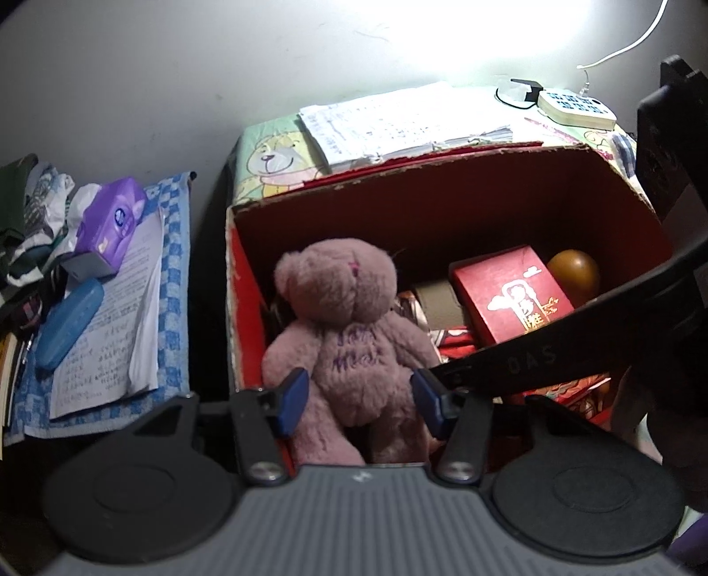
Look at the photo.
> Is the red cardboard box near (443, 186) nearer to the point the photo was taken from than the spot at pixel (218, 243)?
Yes
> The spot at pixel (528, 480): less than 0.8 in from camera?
No
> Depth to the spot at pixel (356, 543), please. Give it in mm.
41 mm
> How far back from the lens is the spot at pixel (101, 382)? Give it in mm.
265 mm
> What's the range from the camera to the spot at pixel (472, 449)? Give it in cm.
6.8 cm
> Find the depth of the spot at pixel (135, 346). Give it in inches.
10.4 in
